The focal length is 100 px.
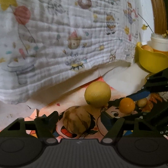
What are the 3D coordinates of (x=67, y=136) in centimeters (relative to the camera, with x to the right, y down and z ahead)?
(-2.8, 9.5, 15.2)

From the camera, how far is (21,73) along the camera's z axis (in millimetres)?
85

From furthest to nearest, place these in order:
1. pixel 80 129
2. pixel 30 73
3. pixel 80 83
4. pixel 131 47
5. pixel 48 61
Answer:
1. pixel 131 47
2. pixel 80 83
3. pixel 80 129
4. pixel 48 61
5. pixel 30 73

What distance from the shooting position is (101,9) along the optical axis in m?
0.168

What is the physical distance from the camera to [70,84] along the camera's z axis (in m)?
0.197

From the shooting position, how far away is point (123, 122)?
8.7 cm

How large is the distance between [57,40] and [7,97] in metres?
0.104

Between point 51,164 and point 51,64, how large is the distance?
0.387ft

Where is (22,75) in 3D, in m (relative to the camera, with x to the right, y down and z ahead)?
(-0.065, -0.010, 0.086)

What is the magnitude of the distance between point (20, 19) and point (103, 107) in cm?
21.8

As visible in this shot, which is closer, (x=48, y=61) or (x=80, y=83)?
(x=48, y=61)

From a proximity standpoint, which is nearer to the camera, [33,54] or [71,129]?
[33,54]

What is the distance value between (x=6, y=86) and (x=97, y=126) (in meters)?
0.162

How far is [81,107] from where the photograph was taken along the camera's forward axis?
0.520ft

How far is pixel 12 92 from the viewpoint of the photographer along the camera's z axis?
0.264 feet

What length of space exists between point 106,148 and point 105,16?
24.5 centimetres

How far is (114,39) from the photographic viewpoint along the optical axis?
0.228 m

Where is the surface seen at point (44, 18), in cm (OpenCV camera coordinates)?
(-5.1, -8.9, 10.0)

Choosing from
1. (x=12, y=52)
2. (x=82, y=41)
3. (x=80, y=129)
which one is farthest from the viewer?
(x=82, y=41)

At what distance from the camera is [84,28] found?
16.2 cm

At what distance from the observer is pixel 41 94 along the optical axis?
157 mm

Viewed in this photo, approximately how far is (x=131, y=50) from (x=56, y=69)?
0.288 meters

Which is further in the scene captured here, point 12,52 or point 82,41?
point 82,41
